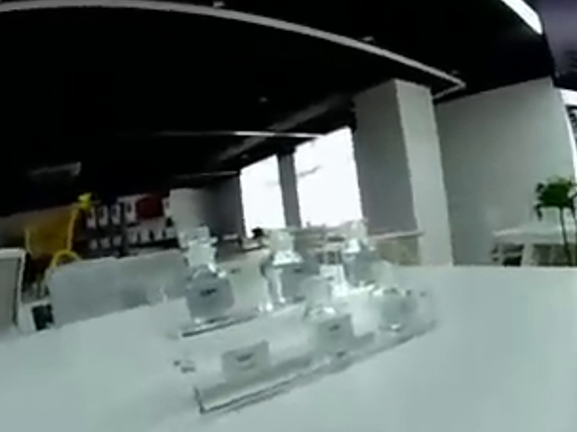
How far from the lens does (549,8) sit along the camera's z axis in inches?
30.23

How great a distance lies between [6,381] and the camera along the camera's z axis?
48.5 cm

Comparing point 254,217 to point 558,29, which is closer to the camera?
point 558,29

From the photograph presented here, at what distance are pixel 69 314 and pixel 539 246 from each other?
2547 mm

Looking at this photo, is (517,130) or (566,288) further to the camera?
(517,130)

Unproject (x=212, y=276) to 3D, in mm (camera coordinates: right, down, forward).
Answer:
(-81, 62, 416)

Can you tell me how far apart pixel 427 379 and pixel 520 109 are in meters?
5.33

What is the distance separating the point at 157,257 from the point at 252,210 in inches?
210.44

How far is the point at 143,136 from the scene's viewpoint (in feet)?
16.74

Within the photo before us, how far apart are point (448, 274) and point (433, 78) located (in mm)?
4560

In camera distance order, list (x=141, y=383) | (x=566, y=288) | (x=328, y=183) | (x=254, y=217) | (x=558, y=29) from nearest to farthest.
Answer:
(x=141, y=383) → (x=566, y=288) → (x=558, y=29) → (x=328, y=183) → (x=254, y=217)

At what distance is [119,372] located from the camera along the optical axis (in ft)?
1.61

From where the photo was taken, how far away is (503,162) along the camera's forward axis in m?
4.77

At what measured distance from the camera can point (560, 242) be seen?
6.395 feet

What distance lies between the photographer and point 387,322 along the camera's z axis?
475 mm

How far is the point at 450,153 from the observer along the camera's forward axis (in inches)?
213.26

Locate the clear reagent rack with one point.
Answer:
[294, 360]

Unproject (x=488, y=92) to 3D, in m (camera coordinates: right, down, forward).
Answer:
(2.660, -1.813, 4.900)
